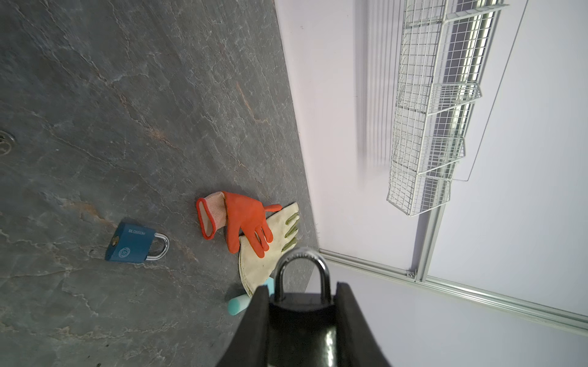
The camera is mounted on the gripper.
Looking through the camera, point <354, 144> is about 599 mm away.
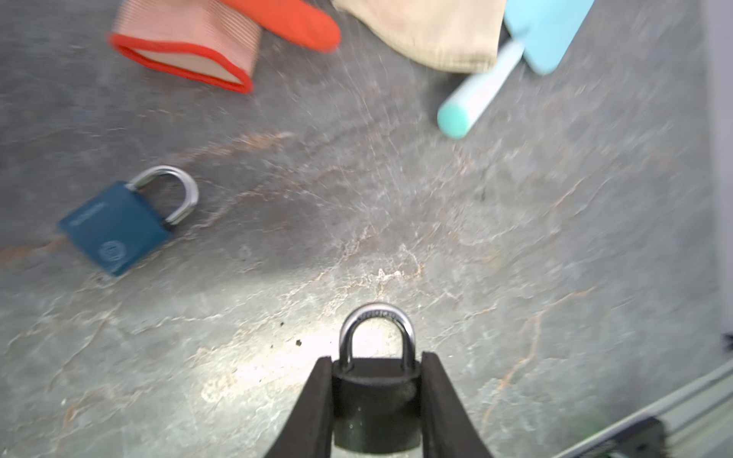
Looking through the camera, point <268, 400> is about 174 mm away.
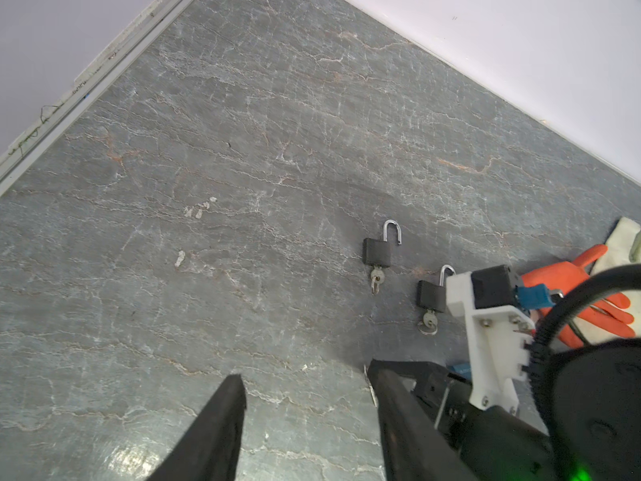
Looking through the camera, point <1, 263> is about 221 mm away.
